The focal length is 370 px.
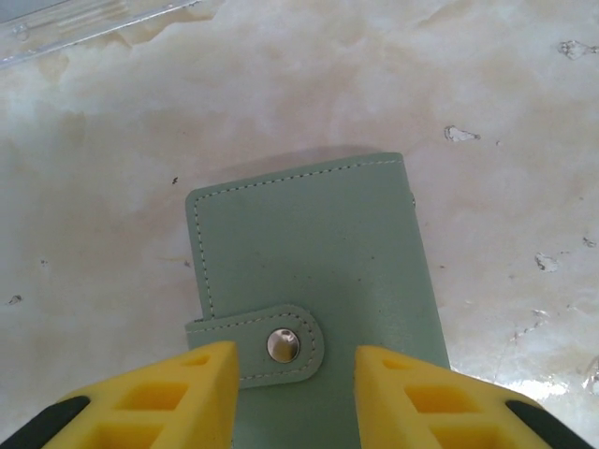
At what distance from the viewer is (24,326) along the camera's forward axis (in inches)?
5.52

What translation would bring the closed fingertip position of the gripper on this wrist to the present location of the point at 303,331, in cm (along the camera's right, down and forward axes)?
(0.2, -0.3, 1.8)

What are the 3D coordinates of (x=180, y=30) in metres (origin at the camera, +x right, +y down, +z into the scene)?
(-0.045, -0.078, 0.144)

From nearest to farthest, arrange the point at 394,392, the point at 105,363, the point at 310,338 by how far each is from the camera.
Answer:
1. the point at 394,392
2. the point at 310,338
3. the point at 105,363

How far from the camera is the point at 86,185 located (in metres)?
0.14

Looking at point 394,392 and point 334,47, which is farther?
point 334,47

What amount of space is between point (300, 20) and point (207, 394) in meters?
0.13

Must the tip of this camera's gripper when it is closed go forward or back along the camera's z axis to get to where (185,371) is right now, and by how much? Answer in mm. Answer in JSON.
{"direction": "back", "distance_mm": 20}

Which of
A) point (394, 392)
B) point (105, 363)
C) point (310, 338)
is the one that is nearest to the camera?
point (394, 392)

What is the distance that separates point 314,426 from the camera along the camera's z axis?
110 millimetres

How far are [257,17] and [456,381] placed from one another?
0.14 meters

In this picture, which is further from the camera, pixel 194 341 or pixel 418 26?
pixel 418 26

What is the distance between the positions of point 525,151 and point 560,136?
13mm

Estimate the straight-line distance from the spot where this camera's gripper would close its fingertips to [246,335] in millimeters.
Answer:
25

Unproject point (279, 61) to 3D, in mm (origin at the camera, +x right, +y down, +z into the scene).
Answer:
(-5, -64, 140)

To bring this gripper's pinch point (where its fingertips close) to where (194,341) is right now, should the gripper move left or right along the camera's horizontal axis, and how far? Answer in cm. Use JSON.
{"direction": "left", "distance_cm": 3.2}

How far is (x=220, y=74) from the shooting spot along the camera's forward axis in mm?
142

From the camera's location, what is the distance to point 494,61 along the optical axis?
134 mm

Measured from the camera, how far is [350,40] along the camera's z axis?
0.454ft

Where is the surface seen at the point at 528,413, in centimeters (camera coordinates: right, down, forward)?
(3.9, 3.1, 6.0)

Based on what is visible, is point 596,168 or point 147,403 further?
point 596,168

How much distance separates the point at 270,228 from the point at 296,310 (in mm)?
27

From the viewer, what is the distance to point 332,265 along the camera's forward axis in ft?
0.38

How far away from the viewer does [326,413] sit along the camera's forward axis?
0.11 m

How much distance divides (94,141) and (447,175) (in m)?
0.14

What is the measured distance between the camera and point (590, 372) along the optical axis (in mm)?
123

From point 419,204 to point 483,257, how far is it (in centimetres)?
2.9
